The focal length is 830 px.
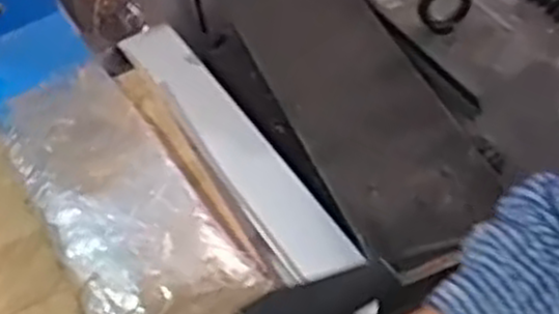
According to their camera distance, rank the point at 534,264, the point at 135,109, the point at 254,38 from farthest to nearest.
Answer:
1. the point at 254,38
2. the point at 135,109
3. the point at 534,264

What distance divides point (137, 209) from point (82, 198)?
0.122ft

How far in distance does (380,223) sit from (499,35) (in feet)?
0.655

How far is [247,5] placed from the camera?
62.4cm

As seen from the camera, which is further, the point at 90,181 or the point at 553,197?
the point at 90,181

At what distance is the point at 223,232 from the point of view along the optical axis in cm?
46.8

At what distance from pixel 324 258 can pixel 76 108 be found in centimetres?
18.5

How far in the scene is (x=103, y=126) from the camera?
51.6 centimetres

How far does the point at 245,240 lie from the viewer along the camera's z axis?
47.5 cm

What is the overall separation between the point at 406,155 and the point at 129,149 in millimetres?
173

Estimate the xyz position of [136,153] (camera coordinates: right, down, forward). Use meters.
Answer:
(-0.086, -0.002, 0.501)

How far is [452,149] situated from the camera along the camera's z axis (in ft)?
1.743

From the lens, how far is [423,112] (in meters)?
0.551

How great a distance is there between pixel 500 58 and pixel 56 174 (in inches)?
12.56

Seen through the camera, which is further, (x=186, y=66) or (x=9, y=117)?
(x=186, y=66)

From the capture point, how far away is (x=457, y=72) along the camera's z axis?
0.589 meters

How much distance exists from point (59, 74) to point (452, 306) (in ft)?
1.088

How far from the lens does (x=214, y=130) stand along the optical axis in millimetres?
568

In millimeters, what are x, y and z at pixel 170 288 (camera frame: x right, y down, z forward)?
(-57, 69, 432)

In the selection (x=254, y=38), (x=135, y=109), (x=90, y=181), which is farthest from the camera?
(x=254, y=38)

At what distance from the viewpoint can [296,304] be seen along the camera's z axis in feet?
1.147

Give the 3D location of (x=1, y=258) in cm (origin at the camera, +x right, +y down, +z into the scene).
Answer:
(-16.3, 6.0, 48.8)
